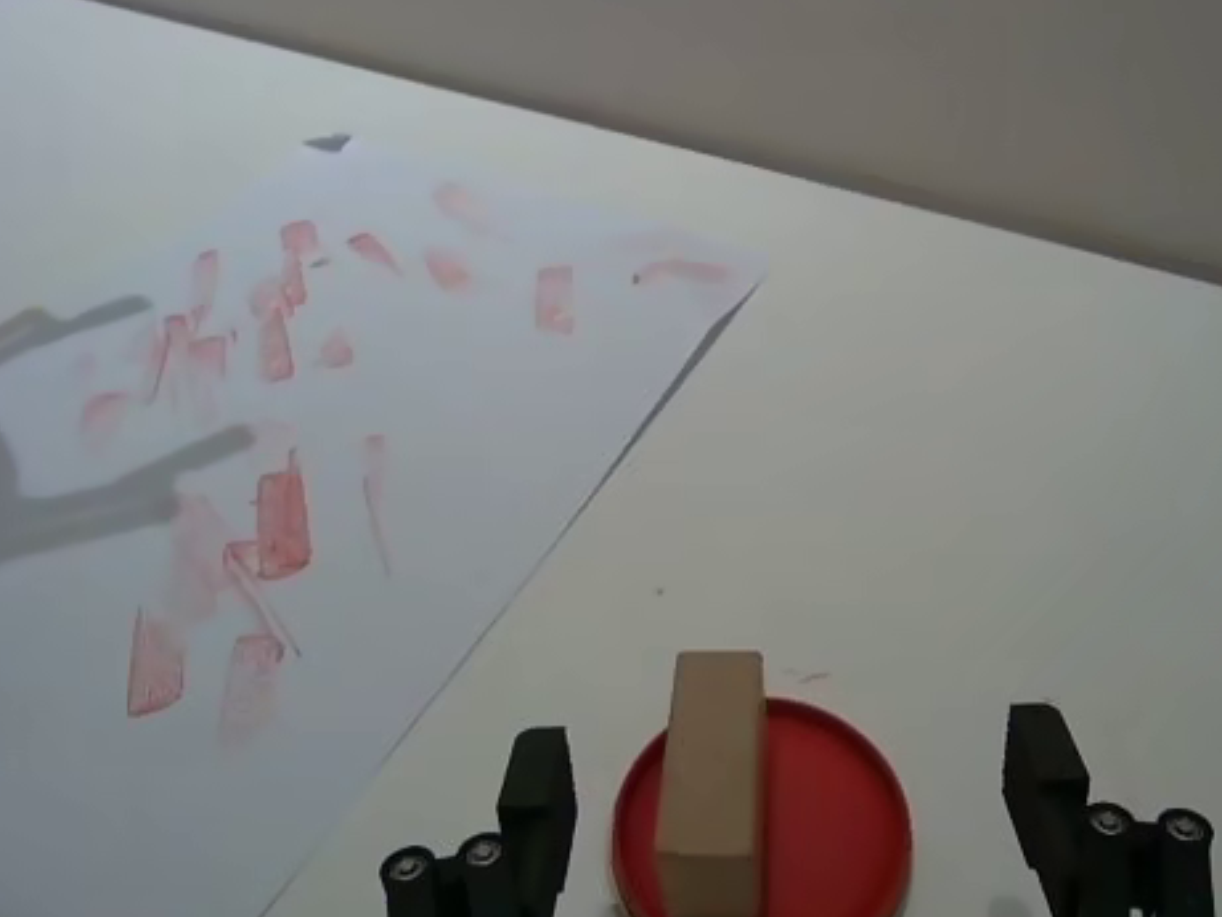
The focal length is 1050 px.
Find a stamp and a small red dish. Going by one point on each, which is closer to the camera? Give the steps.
Stamp: pixel (714, 780), depth ≈ 21.0 cm
Small red dish: pixel (828, 817), depth ≈ 24.0 cm
Depths: 21.0 < 24.0
Answer: stamp
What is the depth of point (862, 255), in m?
0.401
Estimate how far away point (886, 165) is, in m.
0.430
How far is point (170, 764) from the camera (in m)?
0.250
